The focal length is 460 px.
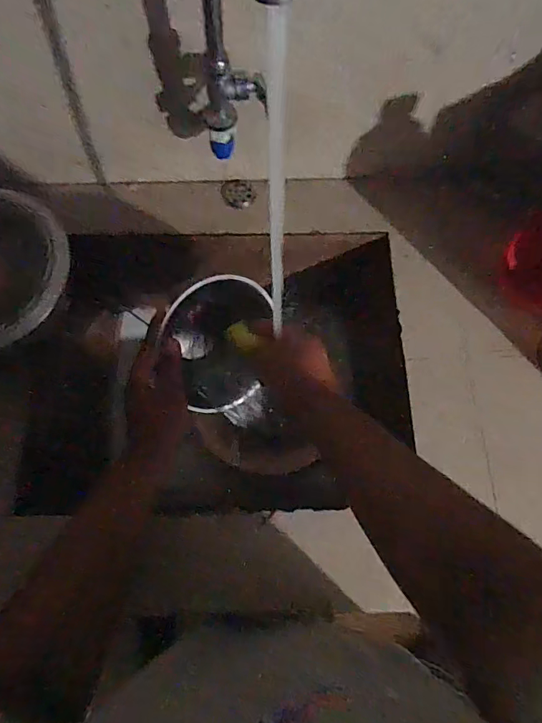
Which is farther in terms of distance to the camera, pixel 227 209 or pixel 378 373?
pixel 227 209

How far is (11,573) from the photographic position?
19.71 inches

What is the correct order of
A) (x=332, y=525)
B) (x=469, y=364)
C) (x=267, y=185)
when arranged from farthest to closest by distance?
1. (x=267, y=185)
2. (x=469, y=364)
3. (x=332, y=525)

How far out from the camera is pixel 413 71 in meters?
0.57

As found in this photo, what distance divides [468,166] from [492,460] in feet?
1.30

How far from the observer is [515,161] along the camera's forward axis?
0.61 meters

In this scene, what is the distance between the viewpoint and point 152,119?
1.931 feet

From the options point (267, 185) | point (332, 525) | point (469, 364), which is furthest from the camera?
point (267, 185)

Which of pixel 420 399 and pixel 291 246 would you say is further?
pixel 291 246

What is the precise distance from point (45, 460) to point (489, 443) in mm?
554

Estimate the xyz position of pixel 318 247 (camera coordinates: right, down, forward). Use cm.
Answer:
(6.9, -16.6, 66.8)

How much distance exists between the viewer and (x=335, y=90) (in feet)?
1.94

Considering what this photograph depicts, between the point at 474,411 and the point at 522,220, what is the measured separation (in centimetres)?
27.1

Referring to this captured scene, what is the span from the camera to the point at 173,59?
527mm

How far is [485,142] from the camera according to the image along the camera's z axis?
1.991 feet

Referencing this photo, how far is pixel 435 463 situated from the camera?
0.56 metres

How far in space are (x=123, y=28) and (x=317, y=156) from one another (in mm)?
278

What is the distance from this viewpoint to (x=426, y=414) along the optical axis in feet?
1.92

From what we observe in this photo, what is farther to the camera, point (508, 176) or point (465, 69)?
point (508, 176)

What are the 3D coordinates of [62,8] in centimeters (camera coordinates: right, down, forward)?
(-22.0, -37.2, 48.6)

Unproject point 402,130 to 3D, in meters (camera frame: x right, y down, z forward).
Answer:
(0.177, -0.311, 0.619)

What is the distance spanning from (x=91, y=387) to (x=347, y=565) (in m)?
0.40

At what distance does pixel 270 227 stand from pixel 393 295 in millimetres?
216
